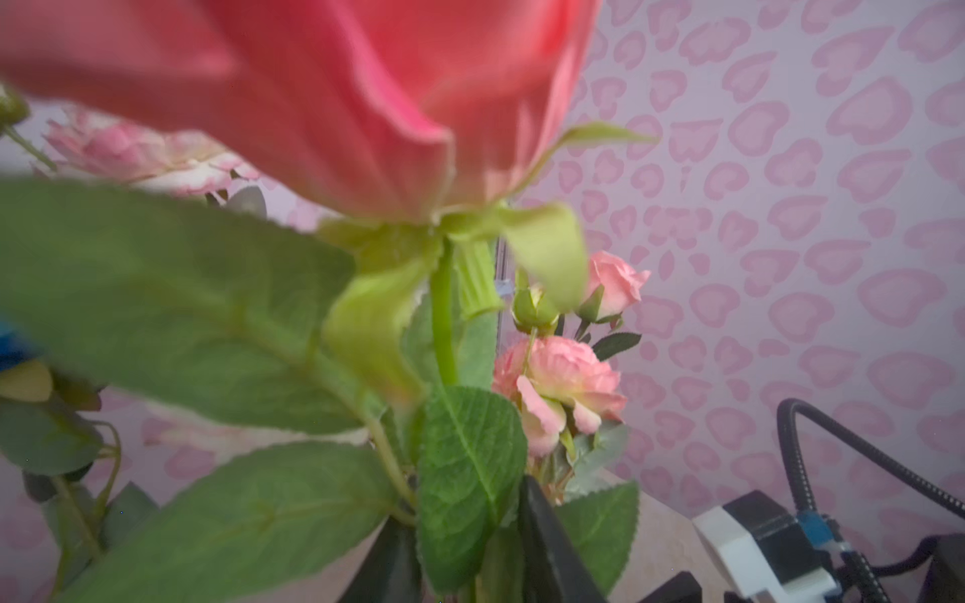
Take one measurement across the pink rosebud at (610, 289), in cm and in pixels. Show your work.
True size ≈ 5.2 cm
Edge pixels: (599, 320), (622, 260)
Size in pixels = √((622 − 599)² + (320 − 260)²) = 64 px
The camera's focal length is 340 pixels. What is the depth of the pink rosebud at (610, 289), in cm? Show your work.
Depth = focal length × true size ÷ size in pixels = 340 × 5.2 ÷ 64 = 27.6 cm
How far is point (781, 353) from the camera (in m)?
0.53
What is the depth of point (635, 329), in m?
0.68
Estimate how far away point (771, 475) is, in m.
0.56
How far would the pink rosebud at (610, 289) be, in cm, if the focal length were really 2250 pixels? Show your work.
Depth = focal length × true size ÷ size in pixels = 2250 × 5.2 ÷ 64 = 182.8 cm
